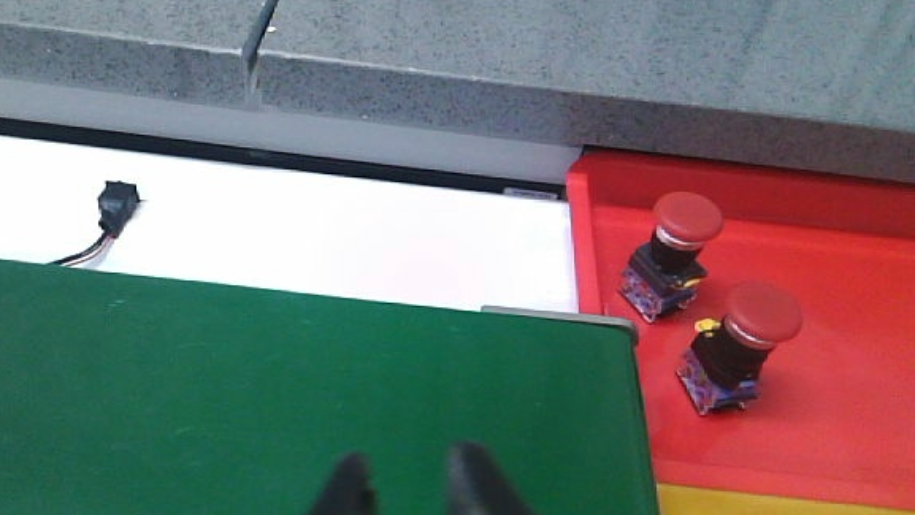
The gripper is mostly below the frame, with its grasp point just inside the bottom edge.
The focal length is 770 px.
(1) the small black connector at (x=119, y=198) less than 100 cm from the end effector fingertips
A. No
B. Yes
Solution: B. Yes
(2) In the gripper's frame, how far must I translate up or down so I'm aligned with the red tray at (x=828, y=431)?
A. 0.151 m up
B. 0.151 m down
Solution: B. 0.151 m down
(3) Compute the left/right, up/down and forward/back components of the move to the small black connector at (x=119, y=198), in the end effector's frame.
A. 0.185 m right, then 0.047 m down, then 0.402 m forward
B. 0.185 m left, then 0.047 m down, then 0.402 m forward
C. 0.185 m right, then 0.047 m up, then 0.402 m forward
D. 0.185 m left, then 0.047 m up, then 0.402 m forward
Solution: B. 0.185 m left, then 0.047 m down, then 0.402 m forward
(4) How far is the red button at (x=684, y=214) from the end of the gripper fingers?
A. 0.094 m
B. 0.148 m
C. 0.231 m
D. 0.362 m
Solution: D. 0.362 m
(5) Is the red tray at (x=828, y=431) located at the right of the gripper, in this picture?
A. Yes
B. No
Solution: A. Yes
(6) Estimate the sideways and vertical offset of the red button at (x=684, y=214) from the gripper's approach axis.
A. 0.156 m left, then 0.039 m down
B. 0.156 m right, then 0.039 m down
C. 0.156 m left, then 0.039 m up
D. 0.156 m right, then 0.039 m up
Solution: B. 0.156 m right, then 0.039 m down
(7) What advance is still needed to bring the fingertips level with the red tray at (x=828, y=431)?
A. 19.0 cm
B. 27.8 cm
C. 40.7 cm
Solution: B. 27.8 cm
